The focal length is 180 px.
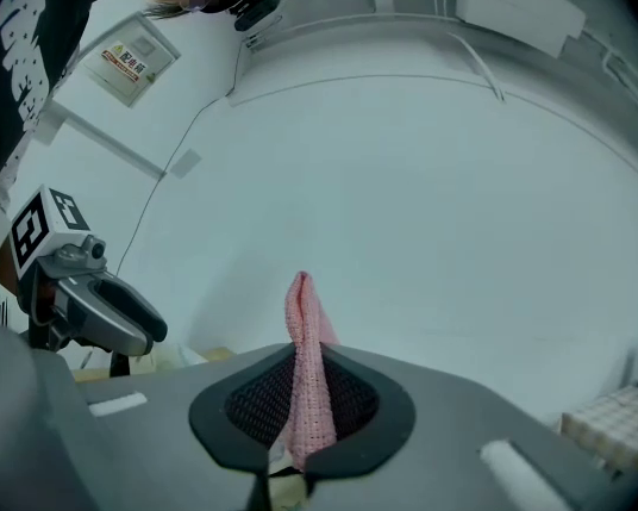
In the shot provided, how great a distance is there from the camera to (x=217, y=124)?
94.8cm

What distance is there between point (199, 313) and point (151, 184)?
84.5 cm

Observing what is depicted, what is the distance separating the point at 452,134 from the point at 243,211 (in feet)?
2.909

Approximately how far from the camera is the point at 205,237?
0.709 metres

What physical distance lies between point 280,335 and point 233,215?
514mm

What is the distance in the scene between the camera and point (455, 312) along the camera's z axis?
1.331 ft

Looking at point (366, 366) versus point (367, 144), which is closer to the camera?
point (366, 366)

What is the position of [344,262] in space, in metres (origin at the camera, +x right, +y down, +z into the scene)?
(0.076, 0.021, 0.527)

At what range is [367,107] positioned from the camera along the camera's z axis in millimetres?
654

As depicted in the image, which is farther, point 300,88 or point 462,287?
point 300,88

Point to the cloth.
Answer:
(306, 347)

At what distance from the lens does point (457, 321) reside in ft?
1.307

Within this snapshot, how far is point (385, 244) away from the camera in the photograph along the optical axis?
0.506 metres

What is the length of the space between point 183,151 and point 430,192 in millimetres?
1262

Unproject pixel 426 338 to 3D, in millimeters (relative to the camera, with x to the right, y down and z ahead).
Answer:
(284, 216, 411)

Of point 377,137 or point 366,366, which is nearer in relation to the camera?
point 366,366

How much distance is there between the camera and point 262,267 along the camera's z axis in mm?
600

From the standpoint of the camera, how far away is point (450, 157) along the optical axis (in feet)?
1.666
